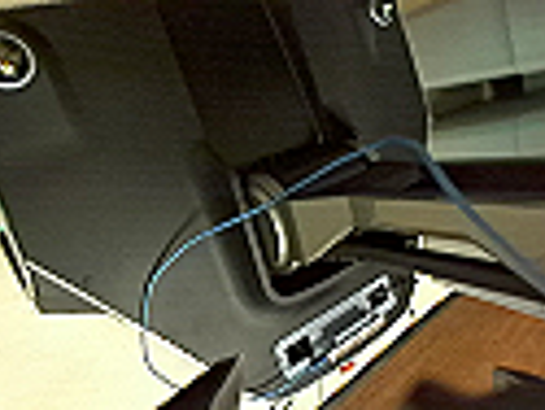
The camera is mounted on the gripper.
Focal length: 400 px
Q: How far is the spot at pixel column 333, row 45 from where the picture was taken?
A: 23.6 inches
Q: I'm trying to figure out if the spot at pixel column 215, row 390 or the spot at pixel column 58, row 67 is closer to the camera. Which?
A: The spot at pixel column 215, row 390
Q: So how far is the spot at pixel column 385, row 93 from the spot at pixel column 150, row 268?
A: 18.1 inches
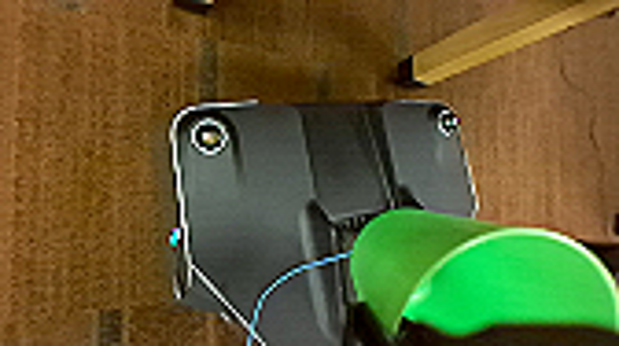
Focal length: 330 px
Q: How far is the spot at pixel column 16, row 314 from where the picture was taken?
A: 25.1 inches
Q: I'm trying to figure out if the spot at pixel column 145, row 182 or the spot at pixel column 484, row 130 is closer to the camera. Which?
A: The spot at pixel column 145, row 182
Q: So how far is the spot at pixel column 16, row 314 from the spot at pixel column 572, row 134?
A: 83.0 inches
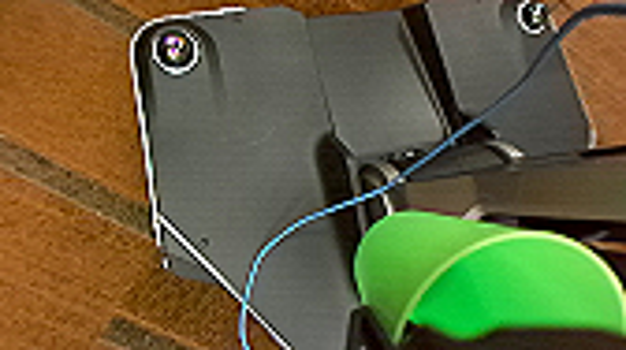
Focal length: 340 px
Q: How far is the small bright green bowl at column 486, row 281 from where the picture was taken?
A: 6.1 inches
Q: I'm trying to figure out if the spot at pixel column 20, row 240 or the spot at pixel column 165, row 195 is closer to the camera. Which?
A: The spot at pixel column 165, row 195
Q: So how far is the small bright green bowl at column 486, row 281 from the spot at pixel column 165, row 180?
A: 13.4 inches
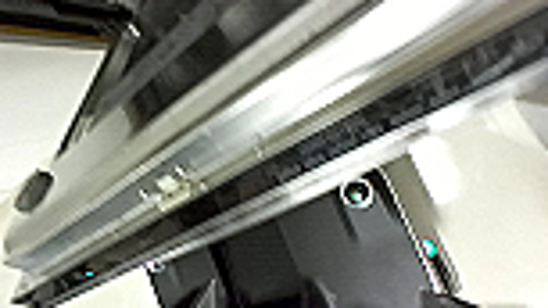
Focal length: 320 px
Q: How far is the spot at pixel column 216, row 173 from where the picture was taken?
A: 9.5 inches
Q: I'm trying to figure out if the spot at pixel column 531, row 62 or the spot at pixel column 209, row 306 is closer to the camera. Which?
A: The spot at pixel column 209, row 306
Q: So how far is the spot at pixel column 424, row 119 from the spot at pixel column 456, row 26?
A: 2.1 inches
